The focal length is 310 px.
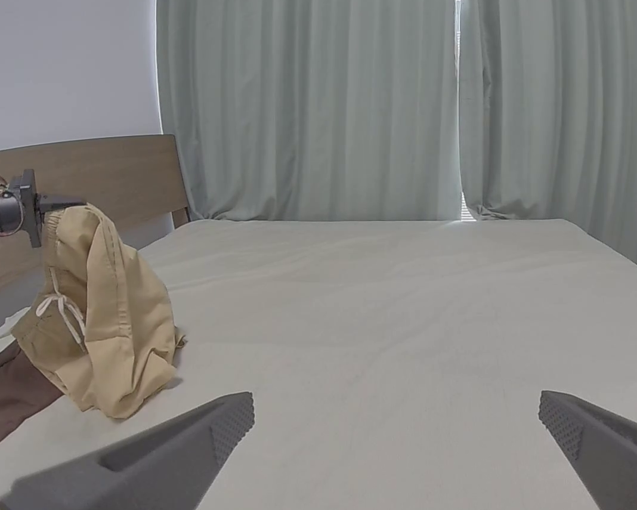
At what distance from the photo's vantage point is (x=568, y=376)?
37.4 cm

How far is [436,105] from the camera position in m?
1.187

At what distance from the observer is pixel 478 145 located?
119.0 centimetres

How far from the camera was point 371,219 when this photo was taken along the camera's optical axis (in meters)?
1.481

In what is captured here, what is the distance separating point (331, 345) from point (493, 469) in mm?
357

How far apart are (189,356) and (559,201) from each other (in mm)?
1584

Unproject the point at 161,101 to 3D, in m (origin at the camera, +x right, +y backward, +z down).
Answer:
(-0.863, -1.498, -0.782)

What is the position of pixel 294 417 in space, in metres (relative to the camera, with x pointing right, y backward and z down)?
(-0.042, -0.434, 0.236)

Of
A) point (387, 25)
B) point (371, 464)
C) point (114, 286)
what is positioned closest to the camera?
point (371, 464)

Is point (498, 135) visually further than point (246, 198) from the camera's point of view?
No

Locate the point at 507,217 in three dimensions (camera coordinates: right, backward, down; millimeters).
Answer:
(876, -1258, -175)

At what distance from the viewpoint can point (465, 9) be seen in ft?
3.249

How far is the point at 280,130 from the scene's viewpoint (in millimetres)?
1441

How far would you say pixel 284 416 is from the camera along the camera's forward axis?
43.9cm

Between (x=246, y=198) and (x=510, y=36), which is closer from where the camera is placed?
(x=510, y=36)

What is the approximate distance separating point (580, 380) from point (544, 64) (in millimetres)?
1300

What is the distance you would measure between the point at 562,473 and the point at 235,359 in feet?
1.798

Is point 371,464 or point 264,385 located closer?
point 371,464

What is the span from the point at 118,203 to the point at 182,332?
89.2 centimetres

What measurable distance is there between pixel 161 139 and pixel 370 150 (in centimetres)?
105.2

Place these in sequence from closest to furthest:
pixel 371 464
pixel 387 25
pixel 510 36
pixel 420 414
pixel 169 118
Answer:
pixel 371 464 → pixel 420 414 → pixel 510 36 → pixel 387 25 → pixel 169 118

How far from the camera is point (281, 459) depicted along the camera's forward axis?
14.56 inches

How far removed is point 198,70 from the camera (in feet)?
4.590
